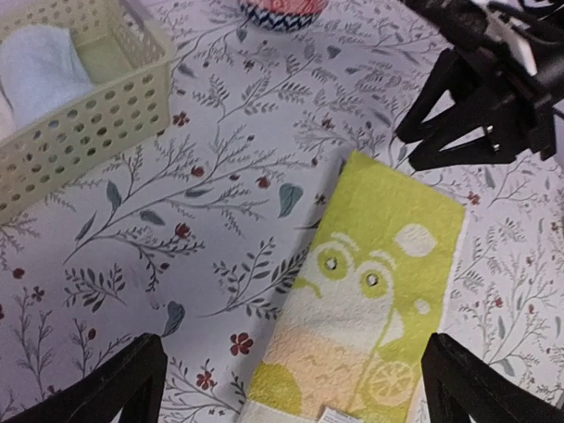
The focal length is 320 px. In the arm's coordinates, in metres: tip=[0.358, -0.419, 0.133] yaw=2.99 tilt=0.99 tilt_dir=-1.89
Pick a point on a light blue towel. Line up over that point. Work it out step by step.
Light blue towel: pixel (43, 75)
Spot straight below the gripper: (253, 359)
Error right in the picture ~ -0.196 m
Error up in the picture ~ 0.178 m
Picture right, in the arm's axes = (cos(yaw), sin(yaw)) = (cos(2.99), sin(2.99)) = (-0.989, 0.151)
Picture up, in the arm's axes = (-sin(yaw), cos(yaw)) = (-0.151, -0.989)
Move = error right * picture right + error up * picture up = -0.196 * (-0.989, 0.151) + 0.178 * (-0.151, -0.989) = (0.167, -0.206) m
Goal = tip + move = (0.358, -0.419) + (0.167, -0.206) = (0.525, -0.625) m
Length of the move = sqrt(0.167**2 + (-0.206)**2) = 0.265 m
Lined up before moving (within 0.02 m)? 0.265 >= 0.02, so no
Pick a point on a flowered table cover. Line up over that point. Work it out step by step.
Flowered table cover: pixel (178, 242)
Spot straight below the gripper: (253, 359)
Error right in the picture ~ -0.060 m
Error up in the picture ~ 0.080 m
Picture right, in the arm's axes = (cos(yaw), sin(yaw)) = (cos(2.99), sin(2.99)) = (-0.989, 0.151)
Picture up, in the arm's axes = (-sin(yaw), cos(yaw)) = (-0.151, -0.989)
Move = error right * picture right + error up * picture up = -0.060 * (-0.989, 0.151) + 0.080 * (-0.151, -0.989) = (0.047, -0.088) m
Goal = tip + move = (0.358, -0.419) + (0.047, -0.088) = (0.405, -0.507) m
Length of the move = sqrt(0.047**2 + (-0.088)**2) = 0.100 m
Lined up before moving (within 0.02 m)? 0.100 >= 0.02, so no
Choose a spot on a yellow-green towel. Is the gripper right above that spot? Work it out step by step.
Yellow-green towel: pixel (365, 306)
Spot straight below the gripper: (253, 359)
Error right in the picture ~ 0.077 m
Error up in the picture ~ 0.036 m
Picture right, in the arm's axes = (cos(yaw), sin(yaw)) = (cos(2.99), sin(2.99)) = (-0.989, 0.151)
Picture up, in the arm's axes = (-sin(yaw), cos(yaw)) = (-0.151, -0.989)
Move = error right * picture right + error up * picture up = 0.077 * (-0.989, 0.151) + 0.036 * (-0.151, -0.989) = (-0.082, -0.024) m
Goal = tip + move = (0.358, -0.419) + (-0.082, -0.024) = (0.276, -0.443) m
Length of the move = sqrt((-0.082)**2 + (-0.024)**2) = 0.085 m
Lined up (within 0.02 m)? 0.085 >= 0.02, so no
